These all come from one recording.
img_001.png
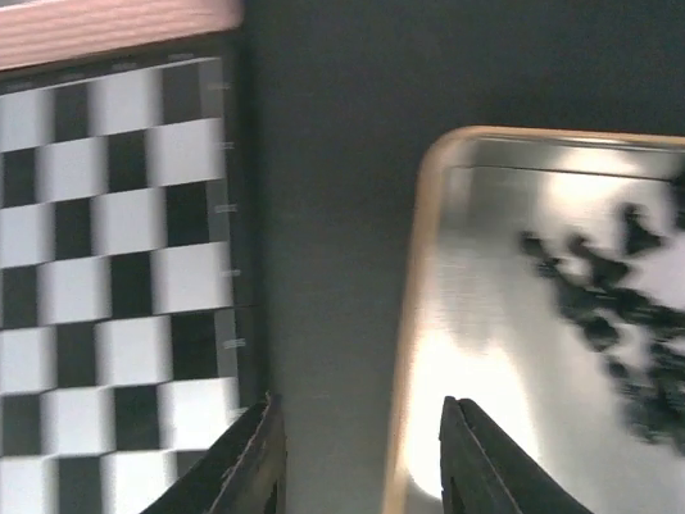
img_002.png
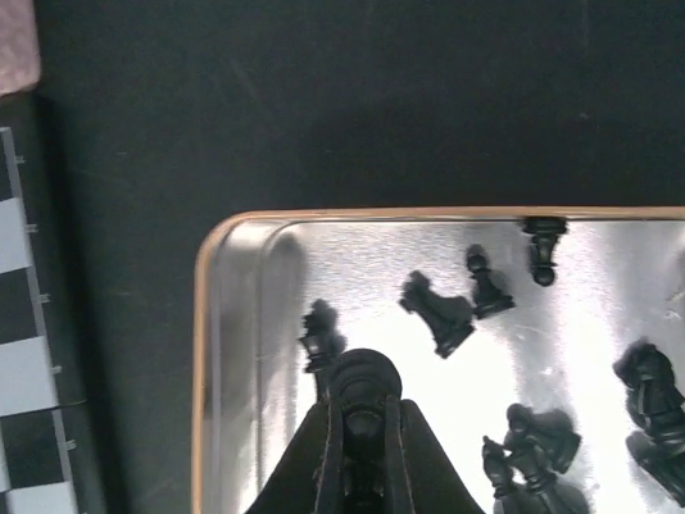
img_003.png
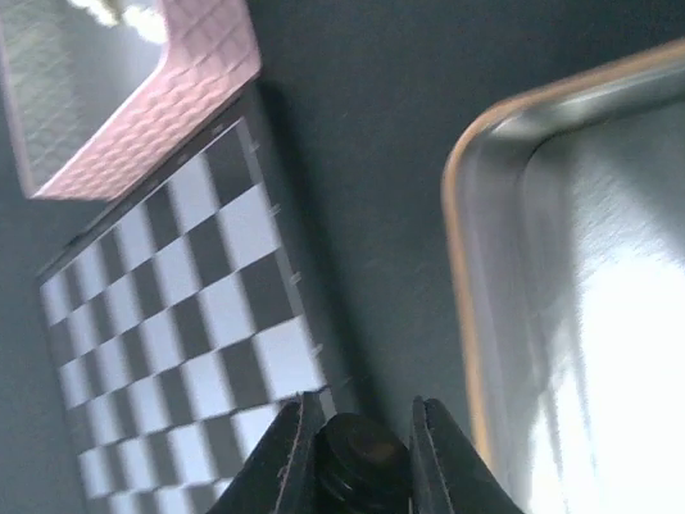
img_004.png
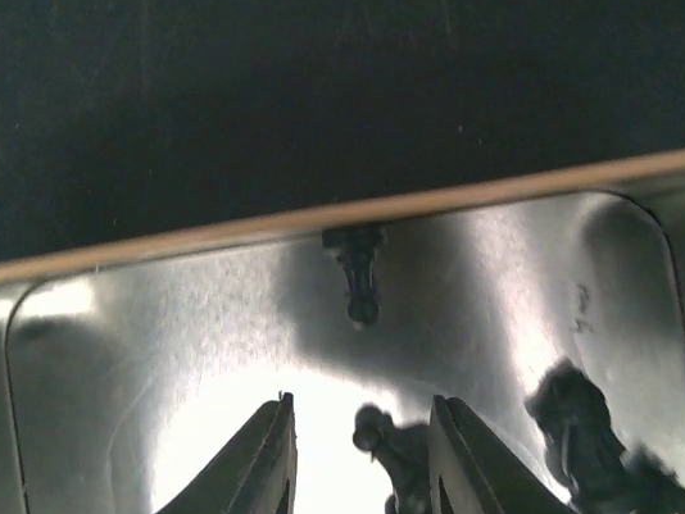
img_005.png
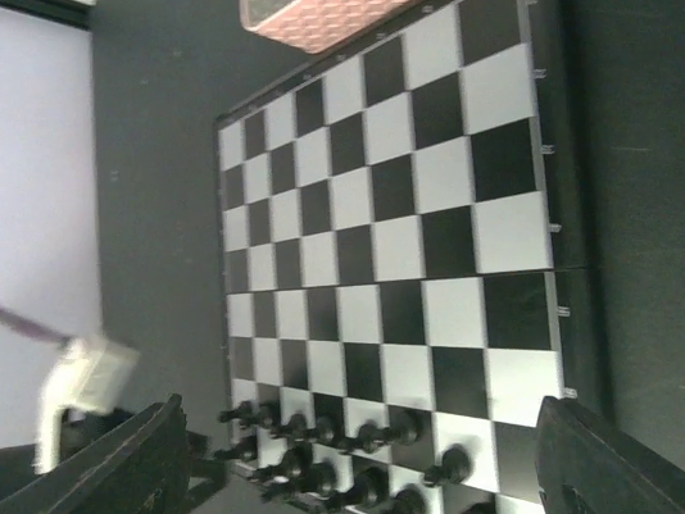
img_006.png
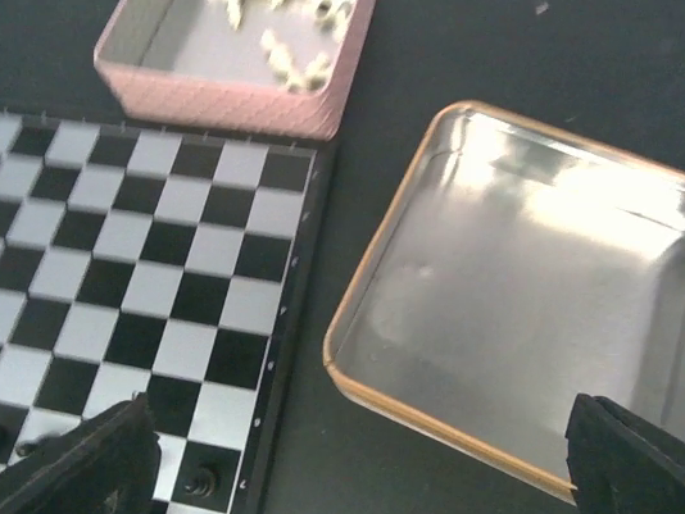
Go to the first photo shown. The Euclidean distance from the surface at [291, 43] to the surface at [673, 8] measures 18.7cm.
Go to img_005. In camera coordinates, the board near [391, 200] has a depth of 26.1cm.
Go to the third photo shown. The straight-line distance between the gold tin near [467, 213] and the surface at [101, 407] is 31.0cm.
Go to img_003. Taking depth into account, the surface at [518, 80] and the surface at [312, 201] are 10.1cm apart.
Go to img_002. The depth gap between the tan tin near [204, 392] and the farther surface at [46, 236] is 6.1cm.
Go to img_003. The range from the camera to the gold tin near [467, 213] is 12.7cm.
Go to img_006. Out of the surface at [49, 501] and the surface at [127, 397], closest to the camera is the surface at [49, 501].
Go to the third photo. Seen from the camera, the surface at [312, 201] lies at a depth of 22.8cm.
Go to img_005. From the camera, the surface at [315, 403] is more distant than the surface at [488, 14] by 8.9cm.
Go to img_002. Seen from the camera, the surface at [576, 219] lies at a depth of 18.4cm.
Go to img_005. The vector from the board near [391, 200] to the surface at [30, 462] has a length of 24.7cm.
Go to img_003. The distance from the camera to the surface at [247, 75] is 24.1cm.
